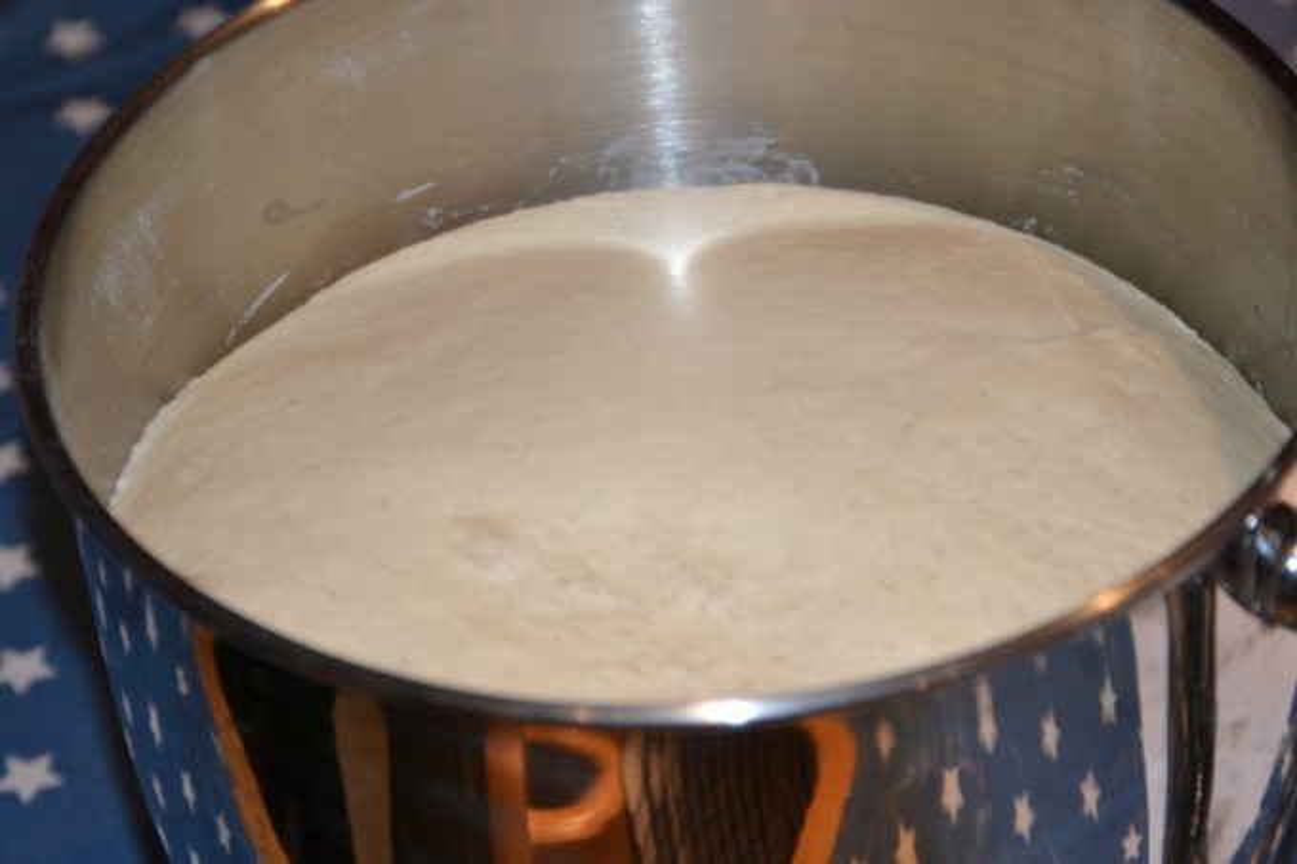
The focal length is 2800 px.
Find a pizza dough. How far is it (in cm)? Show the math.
Pixel: (695, 443)
Edge pixels: (123, 481), (1267, 414)
Size in pixels = sqrt((1267 - 123)**2 + (481 - 414)**2) = 1146 px
Physical size ~ 20.5 cm
Distance from the camera = focal length * physical size / size in pixels = 2800 * 20.5 / 1146 = 50.1 cm
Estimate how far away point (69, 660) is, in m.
0.564
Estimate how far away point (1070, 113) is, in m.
0.552
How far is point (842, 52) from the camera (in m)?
0.568
